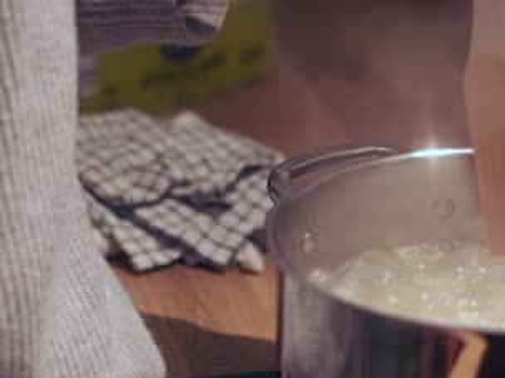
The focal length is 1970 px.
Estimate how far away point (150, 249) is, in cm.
121.1
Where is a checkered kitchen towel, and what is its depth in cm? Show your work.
Pixel: (173, 189)
Opposite edges: (77, 155), (263, 221)
Apparent size = sqrt((263 - 77)^2 + (221 - 155)^2) = 197 px
Real size ≈ 12.6 cm
Depth = focal length * real size / apparent size = 1970 * 12.6 / 197 = 126.0 cm
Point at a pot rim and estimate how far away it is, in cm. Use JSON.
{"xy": [495, 330], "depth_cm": 86.7}
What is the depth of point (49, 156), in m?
0.918
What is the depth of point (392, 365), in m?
0.897
